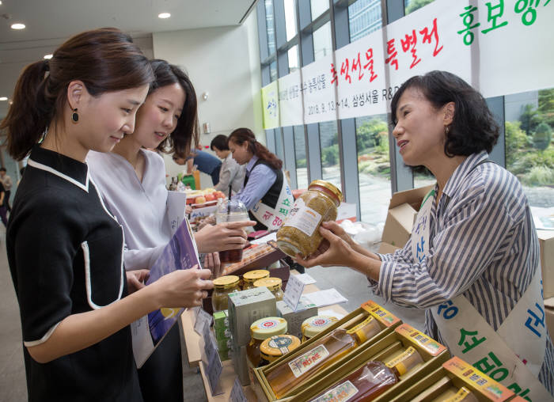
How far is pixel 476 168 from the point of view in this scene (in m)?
1.11

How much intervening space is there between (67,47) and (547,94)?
3.01 m

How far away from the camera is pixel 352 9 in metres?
5.01

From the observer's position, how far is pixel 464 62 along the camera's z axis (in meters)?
2.83

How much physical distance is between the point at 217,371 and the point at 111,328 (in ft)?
1.21

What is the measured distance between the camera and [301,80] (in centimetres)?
609

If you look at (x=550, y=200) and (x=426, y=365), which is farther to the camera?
(x=550, y=200)

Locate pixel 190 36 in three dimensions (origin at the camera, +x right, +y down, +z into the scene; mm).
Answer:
(-1816, -3458, 8328)

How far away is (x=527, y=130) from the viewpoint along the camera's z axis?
2928mm

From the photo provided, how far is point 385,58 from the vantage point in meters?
3.89

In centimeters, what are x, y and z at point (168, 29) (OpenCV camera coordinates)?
(-220, -346, 803)

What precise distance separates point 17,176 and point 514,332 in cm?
2154

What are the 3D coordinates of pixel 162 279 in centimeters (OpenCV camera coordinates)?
(-25, 17, 88)

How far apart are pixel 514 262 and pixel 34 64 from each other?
1.31 metres

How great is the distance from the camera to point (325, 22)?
554 centimetres

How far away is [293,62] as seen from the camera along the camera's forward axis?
700 cm

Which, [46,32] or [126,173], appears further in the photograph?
[46,32]

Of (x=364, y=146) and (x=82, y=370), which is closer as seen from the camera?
(x=82, y=370)

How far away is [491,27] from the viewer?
2586mm

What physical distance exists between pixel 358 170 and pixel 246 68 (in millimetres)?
4404

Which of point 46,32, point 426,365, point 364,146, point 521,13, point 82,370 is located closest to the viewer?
point 426,365

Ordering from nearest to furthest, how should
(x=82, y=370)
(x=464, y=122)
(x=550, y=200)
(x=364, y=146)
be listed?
(x=82, y=370)
(x=464, y=122)
(x=550, y=200)
(x=364, y=146)

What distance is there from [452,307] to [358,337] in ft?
1.29
